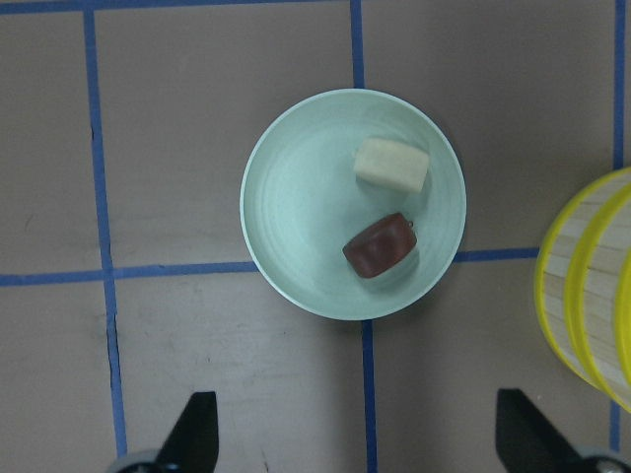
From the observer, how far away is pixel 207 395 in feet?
0.467

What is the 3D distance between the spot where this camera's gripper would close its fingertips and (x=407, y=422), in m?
0.317

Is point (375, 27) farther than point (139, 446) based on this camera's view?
No

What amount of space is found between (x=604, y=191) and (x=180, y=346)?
1.335ft

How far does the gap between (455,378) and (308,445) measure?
0.513 feet

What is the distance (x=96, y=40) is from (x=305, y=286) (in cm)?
29.0

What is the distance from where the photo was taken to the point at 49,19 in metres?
0.407

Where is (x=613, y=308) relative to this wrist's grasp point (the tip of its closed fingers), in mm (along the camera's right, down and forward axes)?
(199, -7, 166)

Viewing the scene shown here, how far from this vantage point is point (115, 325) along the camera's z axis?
1.414ft

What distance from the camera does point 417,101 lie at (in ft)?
1.379

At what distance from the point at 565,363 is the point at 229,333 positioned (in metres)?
0.318

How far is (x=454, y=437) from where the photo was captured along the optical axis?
446mm

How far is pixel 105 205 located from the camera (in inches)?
16.61

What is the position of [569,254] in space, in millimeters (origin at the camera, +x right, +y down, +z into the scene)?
(213, 14, 387)

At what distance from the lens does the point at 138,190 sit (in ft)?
1.382

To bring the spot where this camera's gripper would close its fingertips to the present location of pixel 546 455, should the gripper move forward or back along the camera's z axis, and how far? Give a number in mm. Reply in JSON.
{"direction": "back", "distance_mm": 47}

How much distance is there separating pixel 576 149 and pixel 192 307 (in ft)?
1.277

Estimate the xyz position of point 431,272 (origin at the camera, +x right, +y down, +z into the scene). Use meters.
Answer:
(0.102, 0.031, 0.412)

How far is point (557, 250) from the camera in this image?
40.5cm

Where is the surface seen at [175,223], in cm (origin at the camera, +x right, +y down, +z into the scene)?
(-13.2, -1.4, 42.5)

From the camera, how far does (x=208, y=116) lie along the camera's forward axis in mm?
417

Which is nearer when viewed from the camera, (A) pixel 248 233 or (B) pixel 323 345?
(A) pixel 248 233

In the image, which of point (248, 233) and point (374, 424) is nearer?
point (248, 233)

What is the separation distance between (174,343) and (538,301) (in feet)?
1.136

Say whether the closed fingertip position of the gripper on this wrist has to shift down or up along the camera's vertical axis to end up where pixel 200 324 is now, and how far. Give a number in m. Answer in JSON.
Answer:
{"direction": "down", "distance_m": 0.024}
